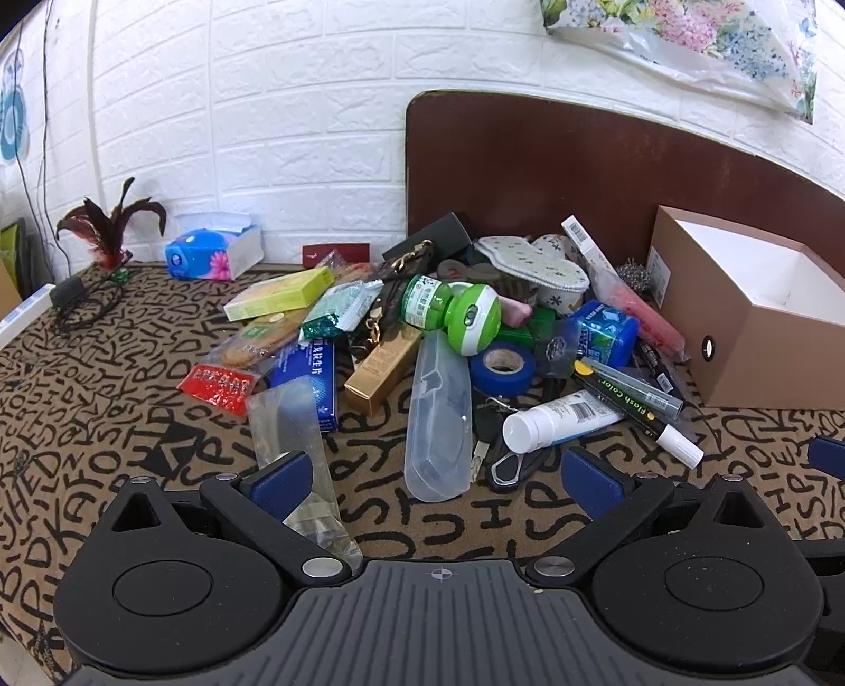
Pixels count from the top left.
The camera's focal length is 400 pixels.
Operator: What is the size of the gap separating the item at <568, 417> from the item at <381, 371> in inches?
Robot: 3.8 inches
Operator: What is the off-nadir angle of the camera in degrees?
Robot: 55°
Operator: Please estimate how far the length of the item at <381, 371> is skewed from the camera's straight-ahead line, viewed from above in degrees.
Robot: 31°
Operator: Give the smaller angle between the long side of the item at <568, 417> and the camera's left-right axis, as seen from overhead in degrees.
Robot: 26°
